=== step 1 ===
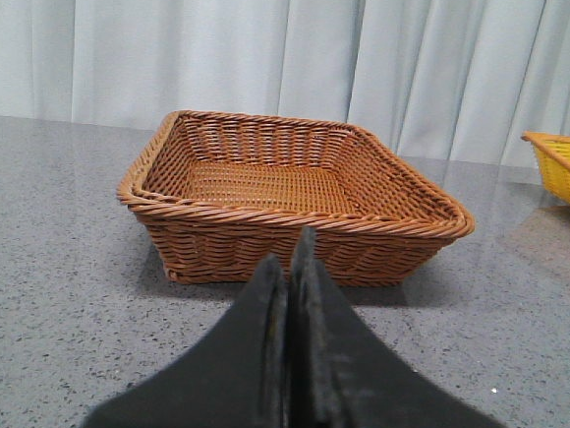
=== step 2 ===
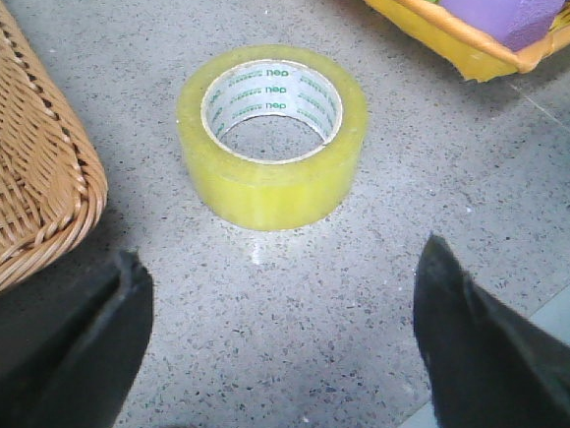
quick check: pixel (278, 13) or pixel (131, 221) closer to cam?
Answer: pixel (131, 221)
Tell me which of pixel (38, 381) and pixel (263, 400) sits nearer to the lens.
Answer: pixel (38, 381)
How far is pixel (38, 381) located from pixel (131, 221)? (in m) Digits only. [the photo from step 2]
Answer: 0.226
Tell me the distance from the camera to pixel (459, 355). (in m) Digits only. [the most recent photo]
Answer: 0.093
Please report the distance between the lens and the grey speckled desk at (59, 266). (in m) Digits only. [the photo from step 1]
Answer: 0.342
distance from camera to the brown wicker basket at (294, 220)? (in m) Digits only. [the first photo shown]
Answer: 0.292
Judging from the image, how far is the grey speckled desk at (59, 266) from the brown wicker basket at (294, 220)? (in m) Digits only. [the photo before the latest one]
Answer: 0.172
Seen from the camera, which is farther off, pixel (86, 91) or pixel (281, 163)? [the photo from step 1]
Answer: pixel (86, 91)
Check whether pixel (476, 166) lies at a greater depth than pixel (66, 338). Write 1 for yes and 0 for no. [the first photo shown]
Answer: 1
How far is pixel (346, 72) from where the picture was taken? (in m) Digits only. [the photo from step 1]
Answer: 0.754
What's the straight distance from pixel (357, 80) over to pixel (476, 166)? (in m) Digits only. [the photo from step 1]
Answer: 0.249
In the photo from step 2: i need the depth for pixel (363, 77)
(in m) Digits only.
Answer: 0.356
